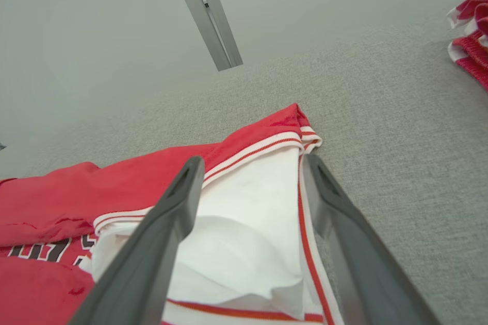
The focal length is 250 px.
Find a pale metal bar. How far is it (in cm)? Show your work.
Pixel: (201, 9)
Edges: (192, 16), (221, 3)
Size in pixels = √((221 - 192)² + (16 - 3)²) = 32 px
True size ≈ 7.7 cm
Depth = focal length · true size / size in pixels = 250 · 7.7 / 32 = 60.2 cm
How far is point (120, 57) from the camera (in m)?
0.709
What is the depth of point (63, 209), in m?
0.225
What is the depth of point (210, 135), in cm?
26.0
